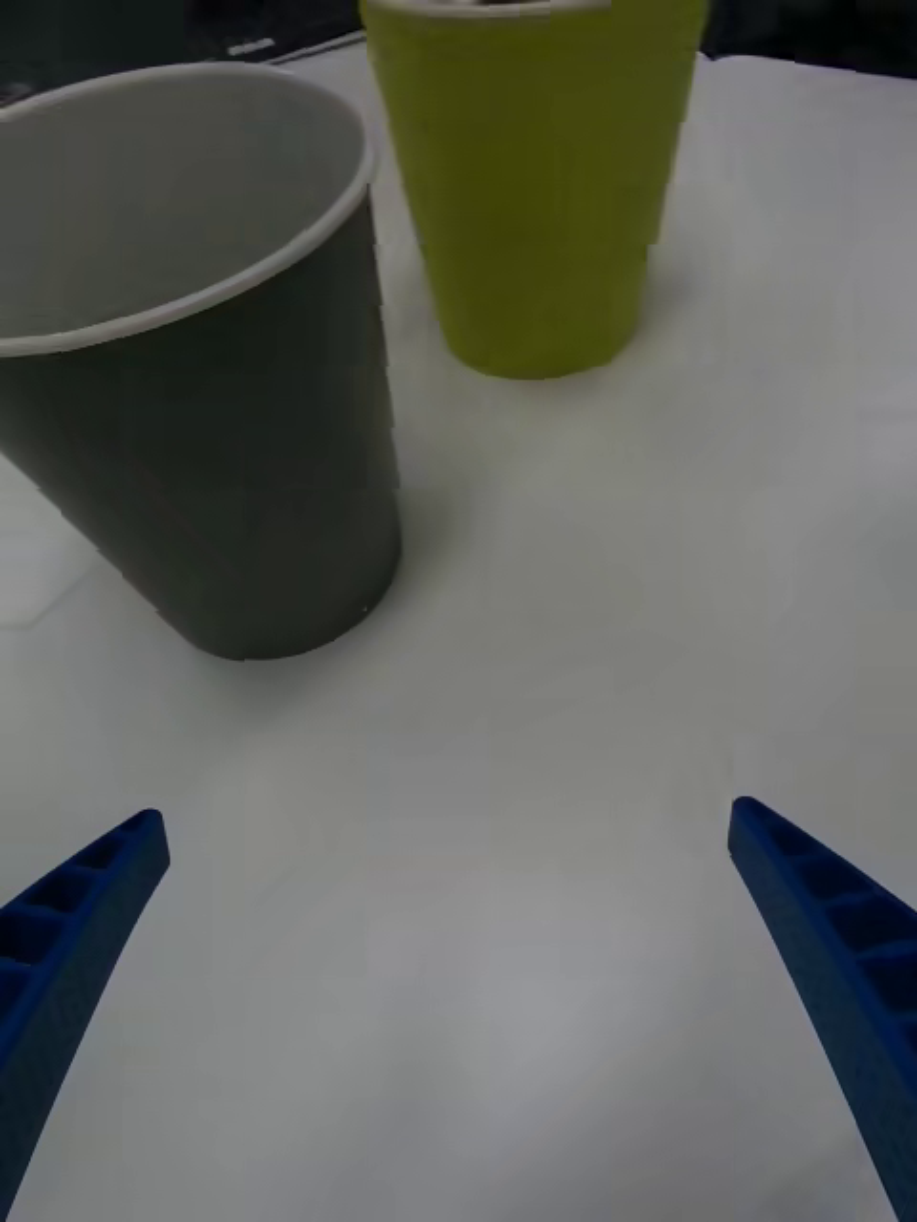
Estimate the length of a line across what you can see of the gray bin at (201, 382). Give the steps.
Physical size ~ 28.5 cm
Edge pixels: (168, 66), (214, 653)
Apparent size = sqrt((214 - 168)**2 + (653 - 66)**2) = 589 px
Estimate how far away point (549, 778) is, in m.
0.374
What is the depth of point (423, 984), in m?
0.326
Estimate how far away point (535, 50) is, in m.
0.356
